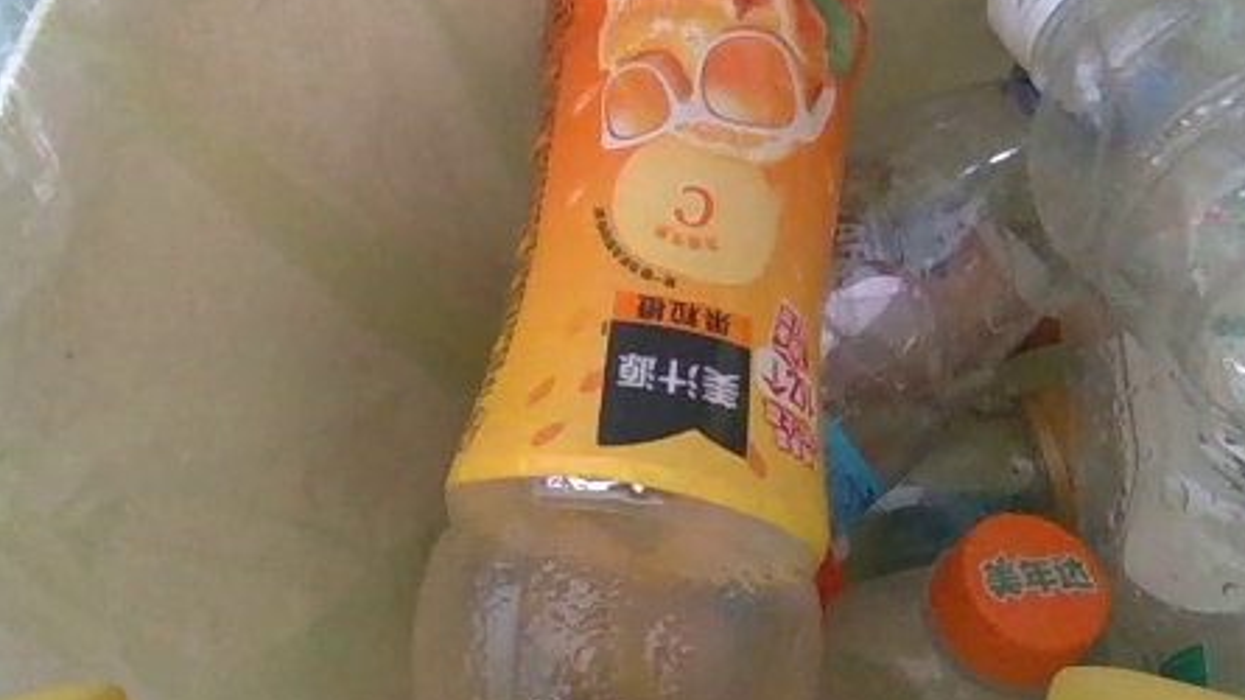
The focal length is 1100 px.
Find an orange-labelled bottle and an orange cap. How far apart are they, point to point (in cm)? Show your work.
Orange-labelled bottle: pixel (672, 203), depth ~ 17.5 cm
Orange cap: pixel (1016, 595), depth ~ 20.8 cm
Offset in the image plane ~ 9.9 cm
Depth offset = 20.8 - 17.5 = 3.3 cm
Straight-line distance = sqrt(offset in the image plane**2 + depth offset**2) = sqrt(9.9**2 + 3.3**2) = 10.4 cm
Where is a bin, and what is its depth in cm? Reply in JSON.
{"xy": [99, 203], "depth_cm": 16.5}
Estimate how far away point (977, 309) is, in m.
0.28
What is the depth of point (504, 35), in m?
0.23
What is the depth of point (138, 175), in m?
0.17
